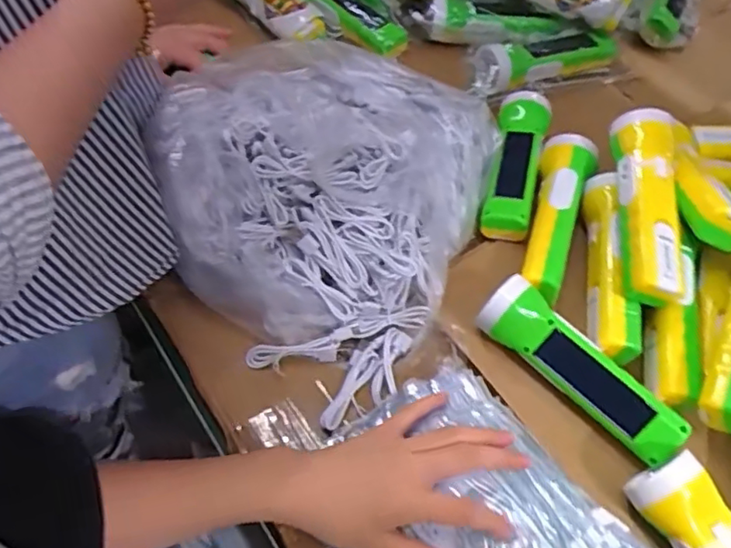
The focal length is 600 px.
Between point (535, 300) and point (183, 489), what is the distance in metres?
0.29

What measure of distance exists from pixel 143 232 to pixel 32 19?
0.17 meters

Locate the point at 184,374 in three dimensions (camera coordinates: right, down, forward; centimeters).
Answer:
(-15.4, 8.6, 51.2)

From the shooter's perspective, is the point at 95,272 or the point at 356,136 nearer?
the point at 95,272

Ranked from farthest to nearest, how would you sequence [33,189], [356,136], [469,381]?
[356,136], [469,381], [33,189]

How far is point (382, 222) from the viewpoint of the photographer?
0.53 metres

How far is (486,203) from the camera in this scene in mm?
544

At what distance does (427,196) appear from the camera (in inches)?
20.50

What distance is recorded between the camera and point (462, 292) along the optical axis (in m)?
0.54

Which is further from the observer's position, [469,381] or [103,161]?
[469,381]

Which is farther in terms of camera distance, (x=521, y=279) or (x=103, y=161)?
(x=521, y=279)

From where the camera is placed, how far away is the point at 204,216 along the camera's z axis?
0.50m

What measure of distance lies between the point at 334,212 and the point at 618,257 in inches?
9.30

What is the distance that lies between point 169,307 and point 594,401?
0.36m

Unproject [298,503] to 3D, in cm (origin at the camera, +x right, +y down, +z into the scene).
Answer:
(-4.3, 14.9, 39.0)

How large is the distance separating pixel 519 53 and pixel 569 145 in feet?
0.59

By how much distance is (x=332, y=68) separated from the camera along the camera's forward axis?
613mm

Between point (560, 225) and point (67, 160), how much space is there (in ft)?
1.24

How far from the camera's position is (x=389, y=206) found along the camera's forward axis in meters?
0.53

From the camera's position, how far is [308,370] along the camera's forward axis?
0.50 metres

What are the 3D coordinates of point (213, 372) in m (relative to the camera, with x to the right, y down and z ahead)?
(-0.126, 0.082, 0.501)

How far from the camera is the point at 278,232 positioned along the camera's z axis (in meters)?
0.51

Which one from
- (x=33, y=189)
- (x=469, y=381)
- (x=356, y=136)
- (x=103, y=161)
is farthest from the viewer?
(x=356, y=136)
